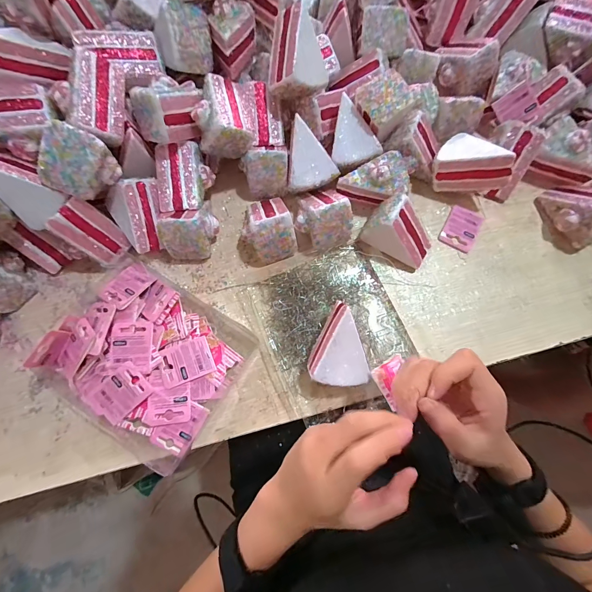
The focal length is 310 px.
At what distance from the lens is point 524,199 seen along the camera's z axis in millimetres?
436

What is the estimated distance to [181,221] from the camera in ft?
1.166

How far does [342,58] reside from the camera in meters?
0.434

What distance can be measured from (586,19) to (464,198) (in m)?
0.277

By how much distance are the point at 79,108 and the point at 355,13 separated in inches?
16.13

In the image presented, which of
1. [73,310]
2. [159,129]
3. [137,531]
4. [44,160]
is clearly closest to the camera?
[44,160]

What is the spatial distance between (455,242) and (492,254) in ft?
0.169

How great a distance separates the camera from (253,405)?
370mm

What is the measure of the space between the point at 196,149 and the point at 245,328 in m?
0.234

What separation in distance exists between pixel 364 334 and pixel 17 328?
0.443 metres

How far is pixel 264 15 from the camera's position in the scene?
1.356 ft

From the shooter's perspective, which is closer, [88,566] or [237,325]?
[237,325]

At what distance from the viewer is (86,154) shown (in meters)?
0.314

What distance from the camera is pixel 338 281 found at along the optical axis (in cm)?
40.2

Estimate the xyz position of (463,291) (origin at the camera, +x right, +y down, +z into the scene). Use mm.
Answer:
(221, -6, 406)

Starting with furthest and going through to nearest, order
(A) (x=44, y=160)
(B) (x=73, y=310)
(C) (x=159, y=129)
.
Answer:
(B) (x=73, y=310), (C) (x=159, y=129), (A) (x=44, y=160)

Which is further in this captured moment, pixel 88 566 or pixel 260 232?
pixel 88 566

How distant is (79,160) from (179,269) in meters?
0.155

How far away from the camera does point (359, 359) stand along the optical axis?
322mm

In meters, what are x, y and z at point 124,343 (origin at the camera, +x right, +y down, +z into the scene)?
(-0.195, 0.054, 0.350)

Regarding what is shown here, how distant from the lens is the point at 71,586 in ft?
3.143

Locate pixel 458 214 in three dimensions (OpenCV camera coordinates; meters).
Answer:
(0.226, -0.113, 0.428)

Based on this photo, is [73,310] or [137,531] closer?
[73,310]
